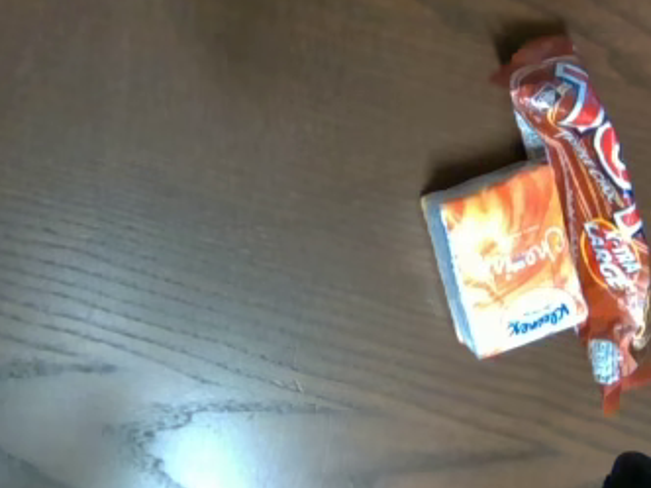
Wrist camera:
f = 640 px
[INFO] which nearer pixel (169,471) or pixel (95,59): Pixel (95,59)
[INFO] direct distance pixel (524,142)–pixel (430,140): 4 centimeters
[INFO] pixel (430,140) depth: 28 centimeters
